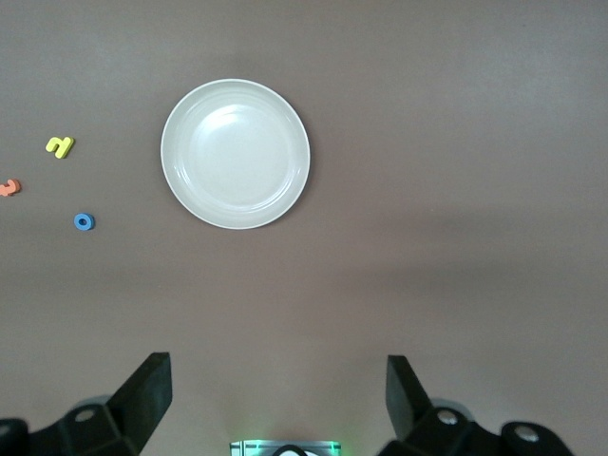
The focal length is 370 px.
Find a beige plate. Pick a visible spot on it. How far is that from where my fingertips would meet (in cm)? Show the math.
Where the fingertips would meet: at (282, 363), depth ≈ 16.4 cm
Beige plate: at (236, 154), depth ≈ 51.0 cm
Forward = object depth - fingertip depth = 51.0 - 16.4 = 34.6 cm
Right of the fingertips ≈ -8.7 cm
Down from the fingertips ≈ -16.4 cm
Total distance = √(forward² + right² + down²) = √(34.6² + (-8.7)² + (-16.4)²) = 39.3 cm
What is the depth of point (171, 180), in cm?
50.0
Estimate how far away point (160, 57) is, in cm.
48.1
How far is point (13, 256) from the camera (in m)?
0.552
